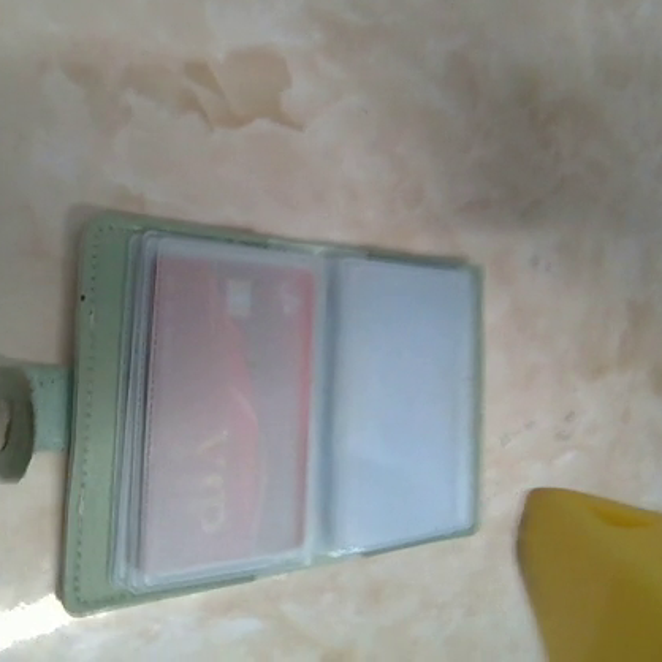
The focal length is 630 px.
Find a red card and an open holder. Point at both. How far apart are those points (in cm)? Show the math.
Red card: pixel (227, 409), depth ≈ 17.9 cm
Open holder: pixel (401, 401), depth ≈ 21.6 cm
Difference in the image plane ≈ 5.9 cm
Depth difference = 21.6 - 17.9 = 3.7 cm
Distance = sqrt(difference in the image plane^2 + depth difference^2) = sqrt(5.9^2 + 3.7^2) = 7.0 cm
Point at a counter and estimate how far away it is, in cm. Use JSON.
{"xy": [417, 92], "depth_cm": 24.0}
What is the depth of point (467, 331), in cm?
23.6
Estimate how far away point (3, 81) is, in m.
0.160
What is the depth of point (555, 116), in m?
0.288
